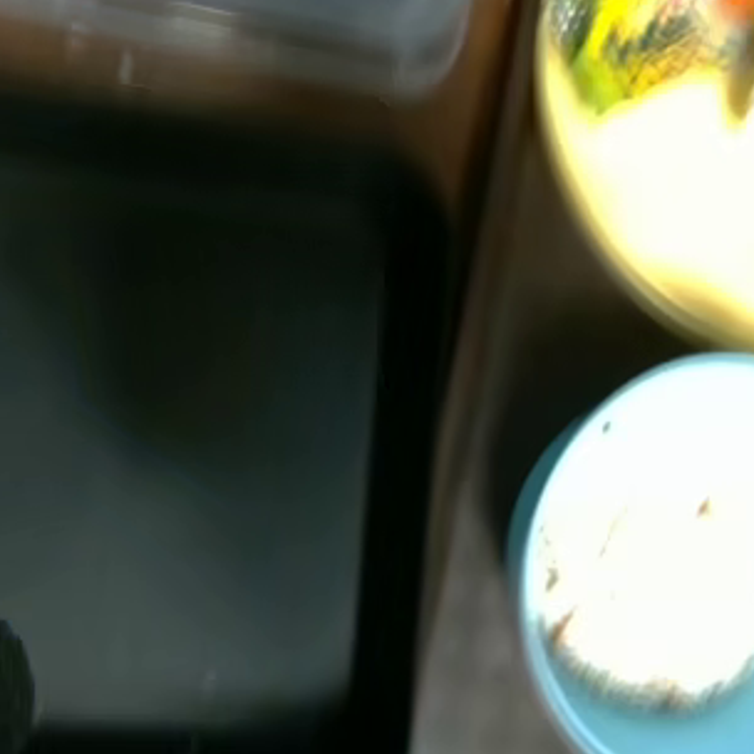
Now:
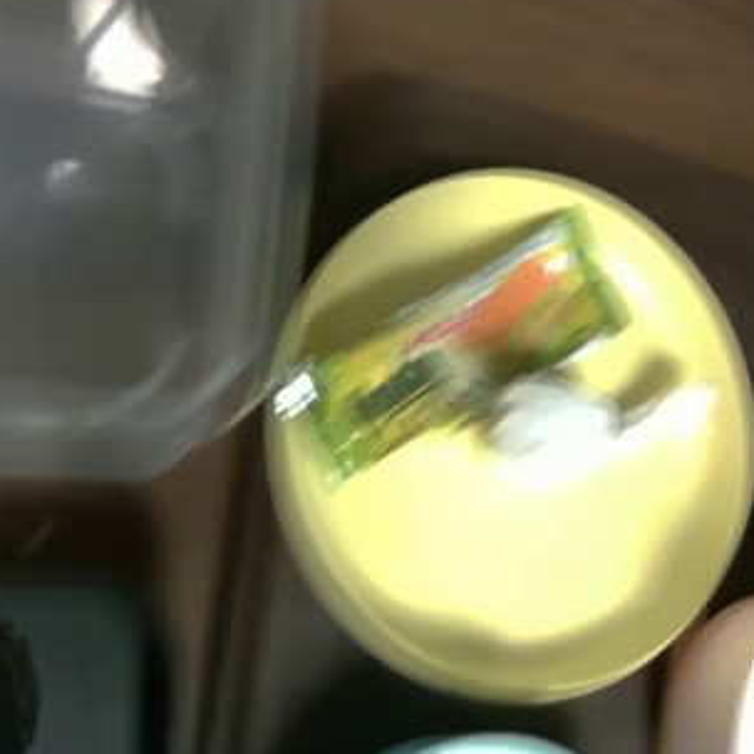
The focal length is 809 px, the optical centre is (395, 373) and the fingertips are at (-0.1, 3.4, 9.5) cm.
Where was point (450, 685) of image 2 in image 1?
[697, 328]
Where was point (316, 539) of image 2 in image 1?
[575, 178]
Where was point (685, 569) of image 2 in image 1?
out of view
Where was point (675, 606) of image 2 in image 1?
out of view
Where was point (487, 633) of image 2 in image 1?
[731, 299]
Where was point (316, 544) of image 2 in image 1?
[575, 183]
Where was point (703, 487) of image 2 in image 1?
out of view
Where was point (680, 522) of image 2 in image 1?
out of view
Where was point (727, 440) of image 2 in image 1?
out of view
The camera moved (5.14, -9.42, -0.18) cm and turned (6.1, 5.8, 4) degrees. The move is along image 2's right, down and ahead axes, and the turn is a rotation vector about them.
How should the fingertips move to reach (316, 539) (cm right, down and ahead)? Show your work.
Match in image 1: (575, 178)
Lens distortion: small
Corrected for the turn = (575, 178) rotated by (-6.1, -5.8, -4) degrees = (477, 261)
Parallax in y = 261 - 539 = -278 px
Pixels from centre = 261 - 373 = -112 px
Depth = (focal length * move down - pixels from centre * move ahead) / parallax = (809 * (-9.42) - (-112) * (-0.18)) / (-278) = (-7620.78 - 20.16) / (-278) = -7640.94 / (-278) = 27.5 cm
Right of the camera = (x - centre x) * depth / focal length = (316 - 395) * 27.5 / 809 = -2.7 cm
Down from the camera = (y - centre y) * depth / focal length = (539 - 373) * 27.5 / 809 = 5.6 cm
From the fingertips = (right, down, depth) - fingertips = (-2.7, 5.6, 27.5) - (-0.1, 3.4, 9.5) = (-2.6, 2.2, 18.0) cm
Is that point where the fingertips would close? no
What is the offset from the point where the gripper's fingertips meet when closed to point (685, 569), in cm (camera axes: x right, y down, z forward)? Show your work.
Match in image 1: out of view, so can't triangulate
Depth by eye ~ 30.6 cm
Right of the camera = (x - centre x) * depth / focal length = (685 - 395) * 30.6 / 809 = 11.0 cm
Down from the camera = (y - centre y) * depth / focal length = (569 - 373) * 30.6 / 809 = 7.4 cm
From the fingertips = (right, down, depth) - fingertips = (11.0, 7.4, 30.6) - (-0.1, 3.4, 9.5) = (11.1, 4.0, 21.1) cm
Is that point where the fingertips would close? no
